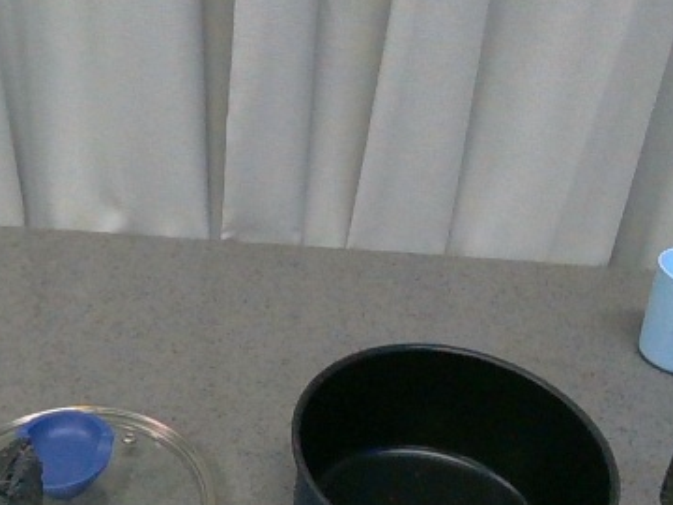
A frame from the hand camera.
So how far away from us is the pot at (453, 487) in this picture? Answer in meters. 0.460 meters
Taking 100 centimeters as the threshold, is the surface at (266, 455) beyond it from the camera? no
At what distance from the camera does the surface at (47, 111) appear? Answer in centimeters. 67.7 centimeters
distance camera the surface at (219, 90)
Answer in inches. 26.7 inches
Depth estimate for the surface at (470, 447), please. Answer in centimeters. 47.2 centimeters
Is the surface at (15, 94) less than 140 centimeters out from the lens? yes
